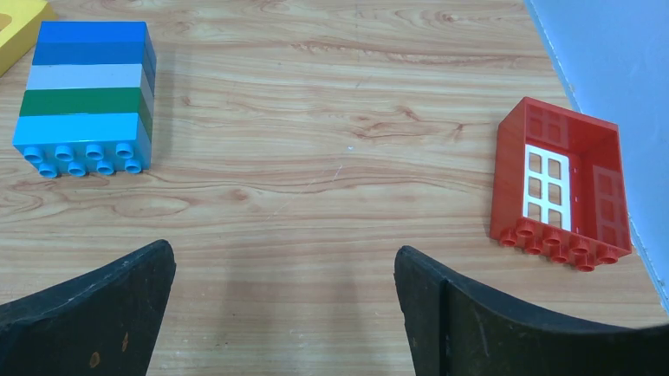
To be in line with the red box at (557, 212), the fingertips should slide 180mm to the right.
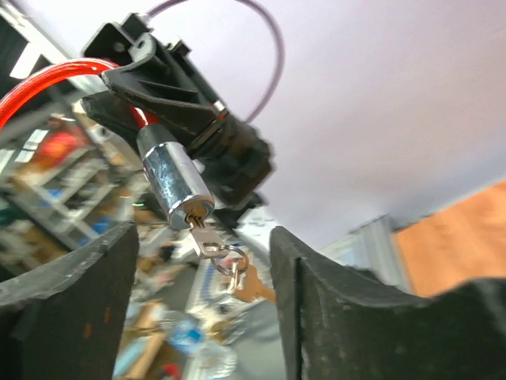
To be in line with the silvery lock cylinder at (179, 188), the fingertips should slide 11mm to the left.
